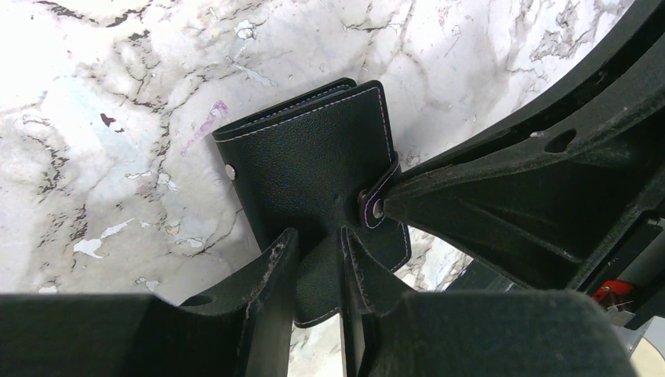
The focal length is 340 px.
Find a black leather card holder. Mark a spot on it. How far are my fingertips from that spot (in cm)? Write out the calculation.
Where the fingertips would meet: pixel (319, 235), depth ~ 14.9 cm
Black leather card holder: pixel (308, 151), depth ~ 14.4 cm
Ahead = object depth - fingertip depth = 14.4 - 14.9 = -0.5 cm
Right of the fingertips ~ -0.4 cm
Down from the fingertips ~ -3.6 cm
Total distance = sqrt(ahead**2 + right**2 + down**2) = sqrt((-0.5)**2 + (-0.4)**2 + (-3.6)**2) = 3.7 cm
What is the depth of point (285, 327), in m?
0.12
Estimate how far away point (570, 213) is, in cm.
11.7
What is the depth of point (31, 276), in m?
0.12
